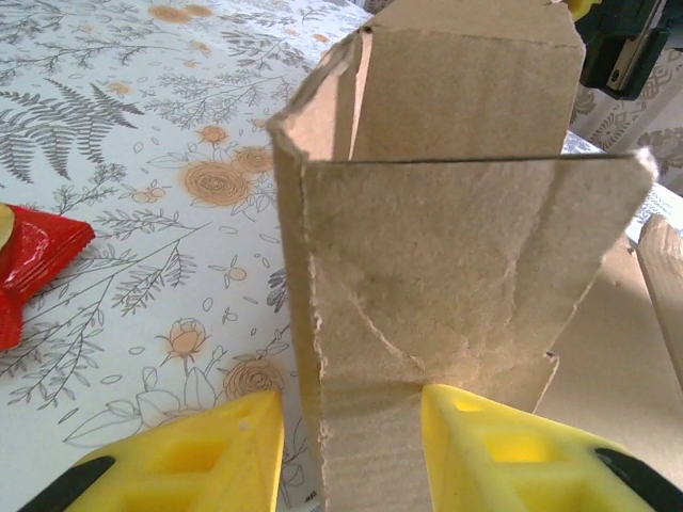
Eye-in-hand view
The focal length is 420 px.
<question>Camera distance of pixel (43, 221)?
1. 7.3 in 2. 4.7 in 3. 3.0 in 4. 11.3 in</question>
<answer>1.</answer>
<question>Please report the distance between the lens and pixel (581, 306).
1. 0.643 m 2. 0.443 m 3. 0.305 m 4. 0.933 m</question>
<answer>3.</answer>
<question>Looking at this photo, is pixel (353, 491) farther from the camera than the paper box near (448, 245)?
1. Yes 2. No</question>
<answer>1.</answer>
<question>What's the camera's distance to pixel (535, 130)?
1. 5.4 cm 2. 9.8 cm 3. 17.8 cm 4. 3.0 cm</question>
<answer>2.</answer>
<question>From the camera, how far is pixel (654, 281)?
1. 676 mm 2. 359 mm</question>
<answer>2.</answer>
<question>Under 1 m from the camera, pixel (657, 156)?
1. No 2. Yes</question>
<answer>2.</answer>
